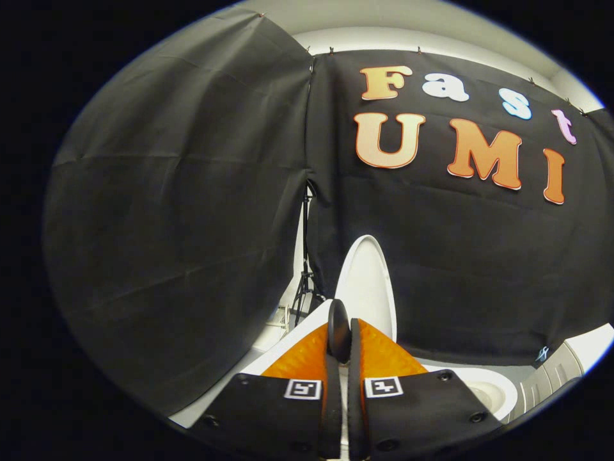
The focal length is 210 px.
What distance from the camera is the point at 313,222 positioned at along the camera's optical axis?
49.36 inches

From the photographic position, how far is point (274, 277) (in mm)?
1089

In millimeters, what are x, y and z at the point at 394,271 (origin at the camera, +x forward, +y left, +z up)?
(1016, -459, -251)

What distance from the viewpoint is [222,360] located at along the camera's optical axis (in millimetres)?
714

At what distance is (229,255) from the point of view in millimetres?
793

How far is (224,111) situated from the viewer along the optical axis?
62.1cm

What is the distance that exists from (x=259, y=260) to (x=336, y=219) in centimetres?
52.0

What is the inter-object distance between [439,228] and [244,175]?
910mm

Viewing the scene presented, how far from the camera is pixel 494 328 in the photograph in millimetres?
698

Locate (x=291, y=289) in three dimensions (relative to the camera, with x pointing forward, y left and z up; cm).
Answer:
(126.3, 10.7, -41.9)

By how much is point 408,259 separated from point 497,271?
49.4 cm

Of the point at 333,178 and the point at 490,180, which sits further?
the point at 333,178

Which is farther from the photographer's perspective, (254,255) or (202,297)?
(254,255)

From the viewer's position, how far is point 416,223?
2.970ft

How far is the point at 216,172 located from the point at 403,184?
2.681ft

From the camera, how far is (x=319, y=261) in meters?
1.306
